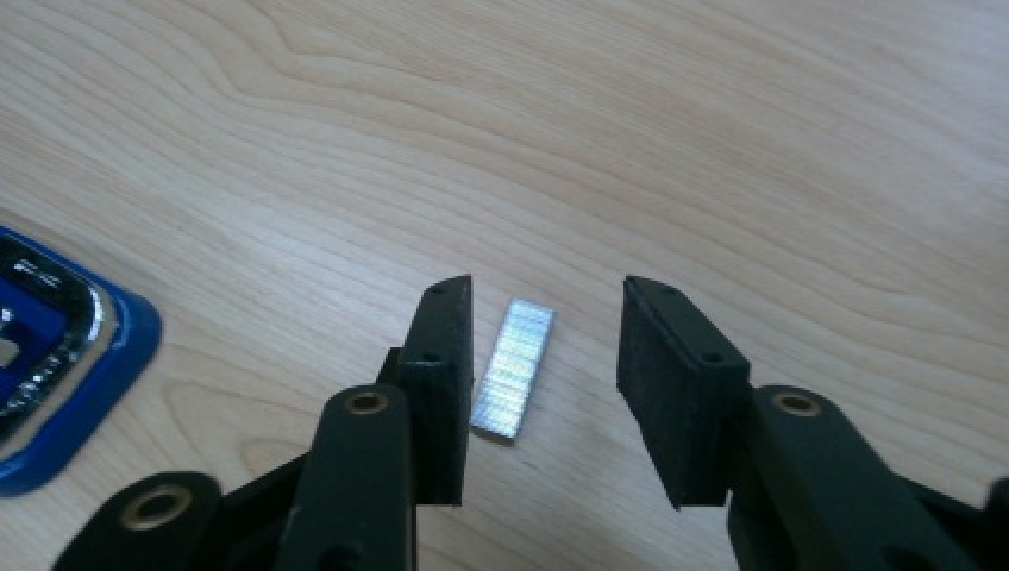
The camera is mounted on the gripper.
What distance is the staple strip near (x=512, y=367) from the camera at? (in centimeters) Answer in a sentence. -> Along the camera's viewing axis, the staple strip near (x=512, y=367) is 13 centimeters out.
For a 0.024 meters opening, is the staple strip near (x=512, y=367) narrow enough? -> yep
